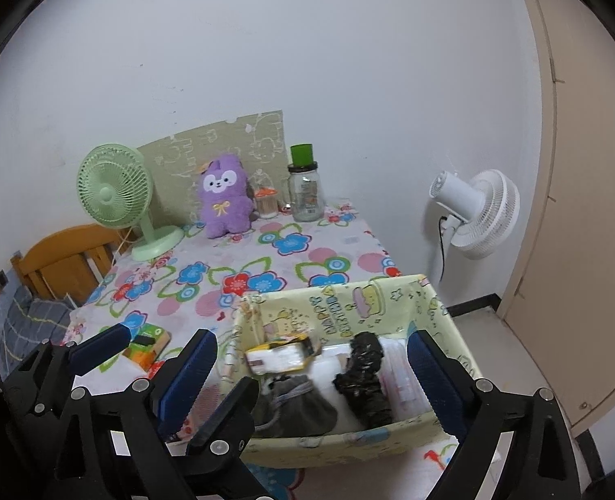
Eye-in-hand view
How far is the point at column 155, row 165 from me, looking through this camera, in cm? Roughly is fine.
62 centimetres.

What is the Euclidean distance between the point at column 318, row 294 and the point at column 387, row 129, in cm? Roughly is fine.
62 centimetres.

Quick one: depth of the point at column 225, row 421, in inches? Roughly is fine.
3 inches.

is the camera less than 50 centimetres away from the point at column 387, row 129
No.

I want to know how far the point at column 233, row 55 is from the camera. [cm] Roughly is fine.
50 centimetres.

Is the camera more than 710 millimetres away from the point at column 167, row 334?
No.

